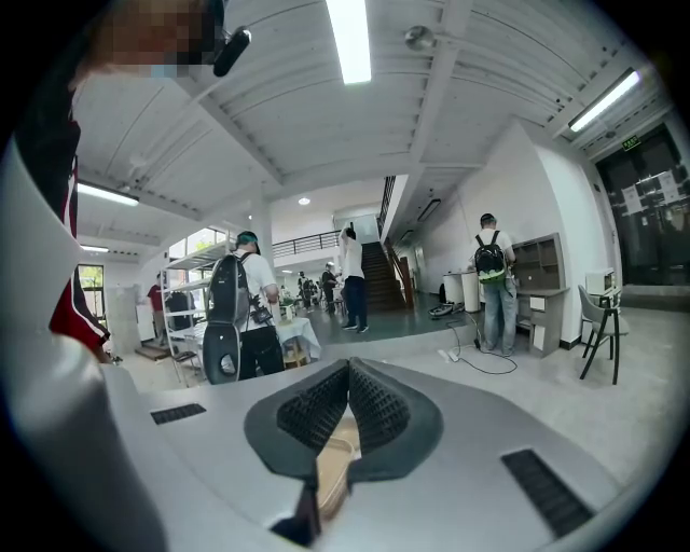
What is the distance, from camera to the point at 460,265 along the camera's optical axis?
3.361 m

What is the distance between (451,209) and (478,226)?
3.519ft

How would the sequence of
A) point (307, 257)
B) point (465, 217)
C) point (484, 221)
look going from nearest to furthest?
point (484, 221) < point (465, 217) < point (307, 257)

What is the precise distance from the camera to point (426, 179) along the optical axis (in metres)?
2.819

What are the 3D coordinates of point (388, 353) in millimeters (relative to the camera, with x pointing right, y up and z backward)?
(560, -1045, -2104)

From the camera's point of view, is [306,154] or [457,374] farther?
[306,154]

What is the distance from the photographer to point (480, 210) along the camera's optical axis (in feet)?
7.814

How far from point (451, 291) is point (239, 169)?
4.472m

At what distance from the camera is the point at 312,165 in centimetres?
219.3

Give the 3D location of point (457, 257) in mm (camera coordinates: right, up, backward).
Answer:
(2603, 480, -3451)

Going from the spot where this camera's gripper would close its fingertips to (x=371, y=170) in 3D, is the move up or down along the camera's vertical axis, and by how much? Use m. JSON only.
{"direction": "up", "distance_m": 1.621}

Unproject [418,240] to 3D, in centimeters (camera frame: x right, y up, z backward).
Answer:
(260.7, 133.8, -567.2)

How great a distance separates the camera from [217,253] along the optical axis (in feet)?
7.085

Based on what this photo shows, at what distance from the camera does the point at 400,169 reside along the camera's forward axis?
7.093 ft

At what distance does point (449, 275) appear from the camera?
3248mm

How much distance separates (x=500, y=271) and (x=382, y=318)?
2336 millimetres

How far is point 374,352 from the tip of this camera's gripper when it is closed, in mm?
2274

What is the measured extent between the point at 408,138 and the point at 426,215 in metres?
2.396

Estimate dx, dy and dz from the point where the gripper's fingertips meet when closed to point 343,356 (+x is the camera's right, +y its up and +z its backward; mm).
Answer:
(-57, -1055, -2055)

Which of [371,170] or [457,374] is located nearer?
[457,374]

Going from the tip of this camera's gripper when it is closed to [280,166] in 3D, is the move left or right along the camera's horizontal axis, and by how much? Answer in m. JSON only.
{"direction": "left", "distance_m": 0.995}

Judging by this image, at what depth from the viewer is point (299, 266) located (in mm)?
5519

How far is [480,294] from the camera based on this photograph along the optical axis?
2.564 metres

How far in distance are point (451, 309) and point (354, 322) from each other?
6.188 ft

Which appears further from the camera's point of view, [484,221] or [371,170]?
[371,170]

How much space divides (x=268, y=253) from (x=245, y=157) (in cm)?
140.9

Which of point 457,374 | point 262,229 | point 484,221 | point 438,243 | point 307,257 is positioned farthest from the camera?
point 307,257
